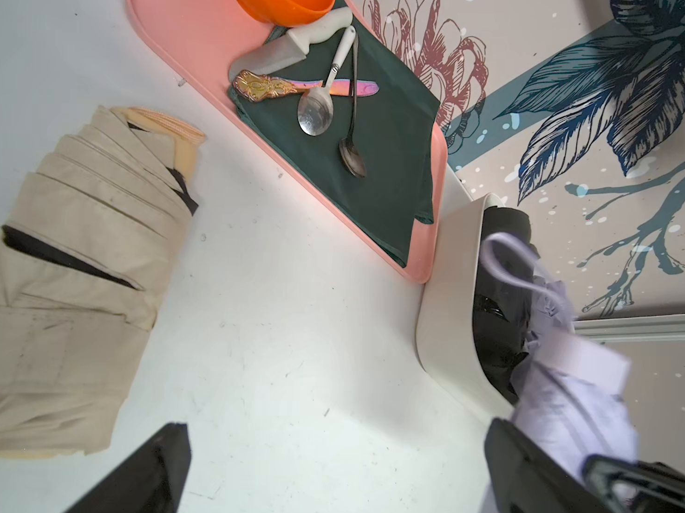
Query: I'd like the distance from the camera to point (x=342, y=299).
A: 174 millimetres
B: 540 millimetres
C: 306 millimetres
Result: C: 306 millimetres
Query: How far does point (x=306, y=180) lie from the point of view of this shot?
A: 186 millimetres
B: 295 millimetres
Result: B: 295 millimetres
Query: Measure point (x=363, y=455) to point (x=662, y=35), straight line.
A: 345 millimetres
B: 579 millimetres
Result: B: 579 millimetres
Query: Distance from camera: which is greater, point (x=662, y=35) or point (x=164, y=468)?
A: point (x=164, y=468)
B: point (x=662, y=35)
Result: B: point (x=662, y=35)
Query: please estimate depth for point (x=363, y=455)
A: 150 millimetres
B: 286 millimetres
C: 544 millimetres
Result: B: 286 millimetres
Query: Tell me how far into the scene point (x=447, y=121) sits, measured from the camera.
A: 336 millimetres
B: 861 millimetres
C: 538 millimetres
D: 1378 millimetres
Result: C: 538 millimetres
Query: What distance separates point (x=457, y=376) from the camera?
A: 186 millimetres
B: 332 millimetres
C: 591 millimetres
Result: B: 332 millimetres
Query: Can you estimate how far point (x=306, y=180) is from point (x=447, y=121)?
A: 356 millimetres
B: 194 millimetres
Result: A: 356 millimetres
